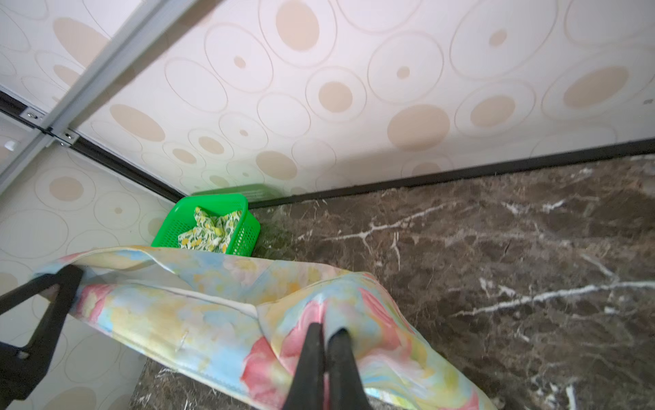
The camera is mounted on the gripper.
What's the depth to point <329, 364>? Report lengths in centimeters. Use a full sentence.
Point <329, 364> sits 7.5 cm from the camera.
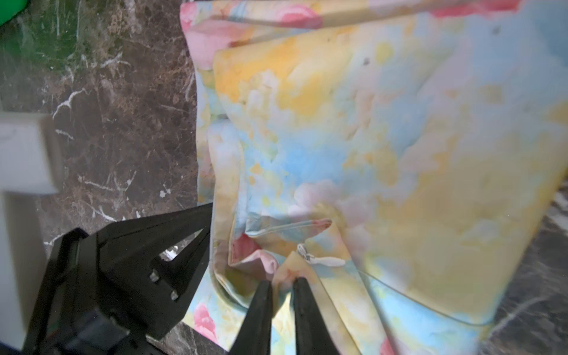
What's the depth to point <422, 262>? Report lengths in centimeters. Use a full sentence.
Point <422, 262> sits 9.3 cm from the camera.
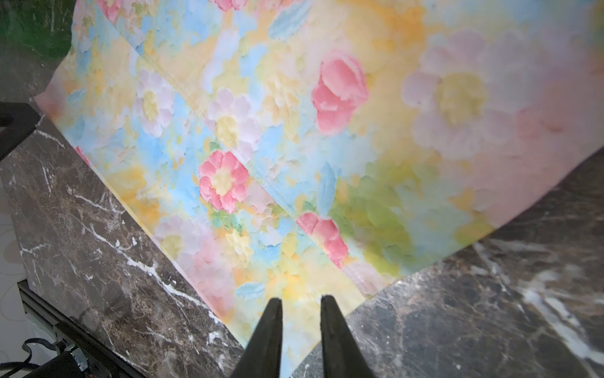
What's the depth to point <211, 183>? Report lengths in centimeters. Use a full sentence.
Point <211, 183> sits 16.2 cm from the camera.
